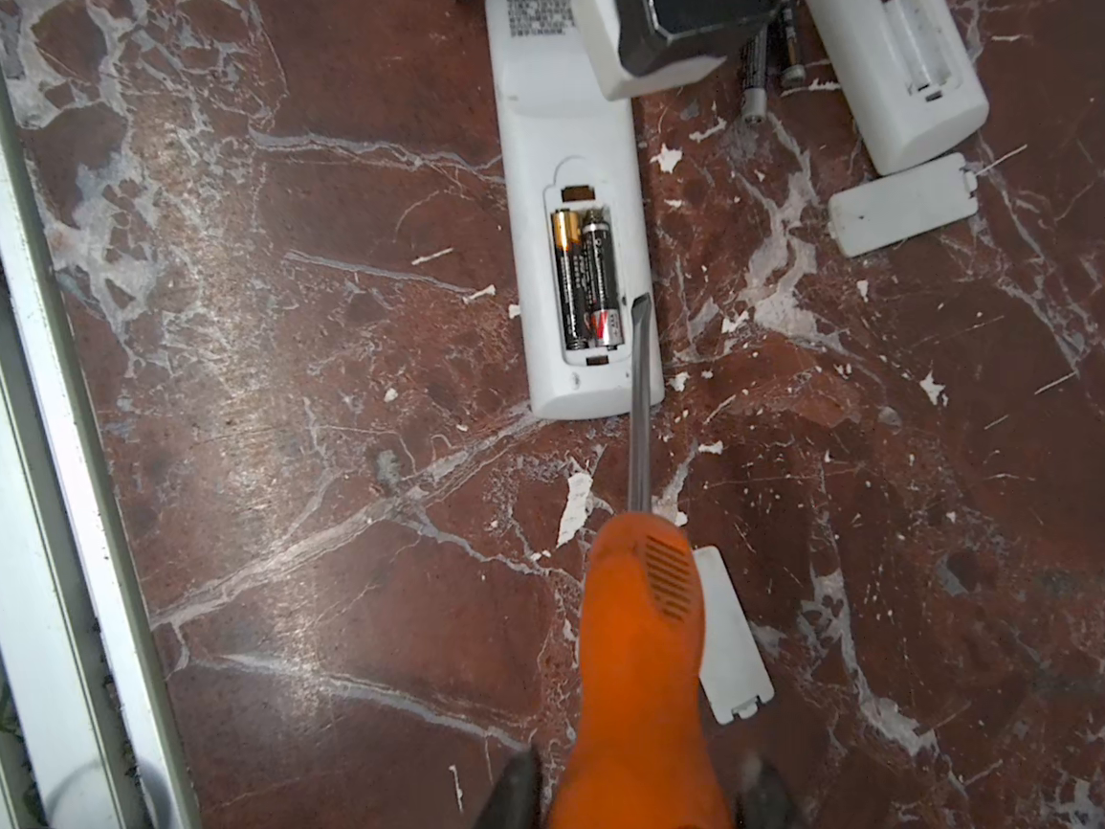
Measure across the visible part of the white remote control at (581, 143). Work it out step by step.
Actual span ≈ 4.7 cm
Endpoints: (502, 152), (634, 138)
Span in pixels = √((634 − 502)² + (152 − 138)²) = 133 px
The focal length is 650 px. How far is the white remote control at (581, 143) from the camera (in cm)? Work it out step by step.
Depth = focal length × actual span ÷ span in pixels = 650 × 4.7 ÷ 133 = 23.0 cm
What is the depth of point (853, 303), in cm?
26.9
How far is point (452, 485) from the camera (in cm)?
24.1
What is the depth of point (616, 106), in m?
0.23
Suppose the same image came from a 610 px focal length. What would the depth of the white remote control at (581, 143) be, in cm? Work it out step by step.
Depth = focal length × actual span ÷ span in pixels = 610 × 4.7 ÷ 133 = 21.6 cm
